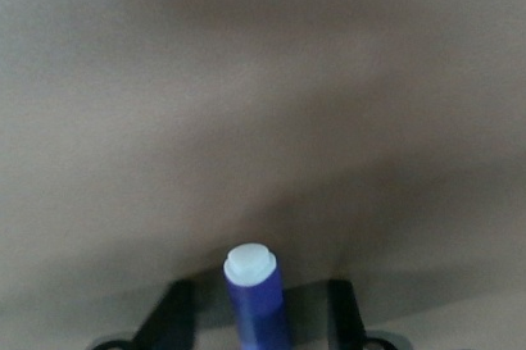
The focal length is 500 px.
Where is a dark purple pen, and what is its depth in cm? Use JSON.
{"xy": [259, 333], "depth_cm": 14.5}
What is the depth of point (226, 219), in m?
0.14
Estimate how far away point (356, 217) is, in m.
0.14
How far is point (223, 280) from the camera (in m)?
0.15
